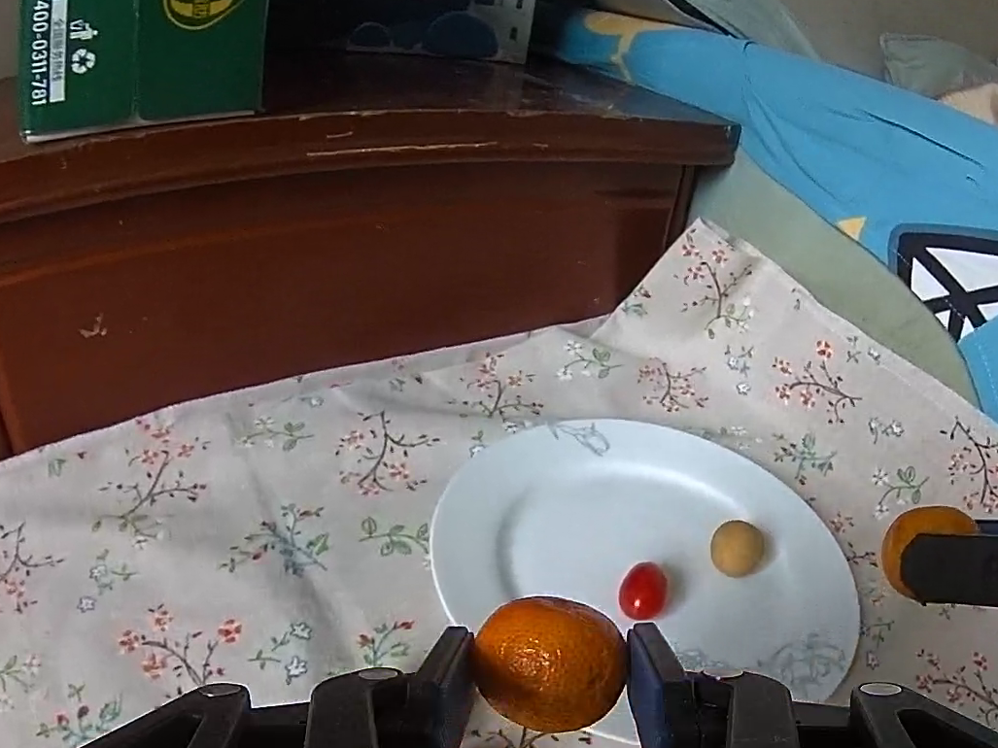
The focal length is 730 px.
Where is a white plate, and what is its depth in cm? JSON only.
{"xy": [557, 509], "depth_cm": 36.1}
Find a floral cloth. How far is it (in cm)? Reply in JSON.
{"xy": [7, 614], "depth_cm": 24.8}
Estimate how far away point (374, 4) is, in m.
0.48
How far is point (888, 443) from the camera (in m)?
0.40
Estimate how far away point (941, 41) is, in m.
0.90
